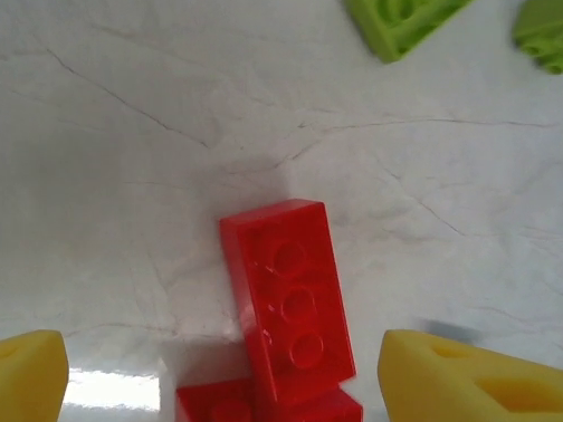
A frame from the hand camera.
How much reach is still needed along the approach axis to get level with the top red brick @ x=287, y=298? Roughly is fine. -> Still 5cm.
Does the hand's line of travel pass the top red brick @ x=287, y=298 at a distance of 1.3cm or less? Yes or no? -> No
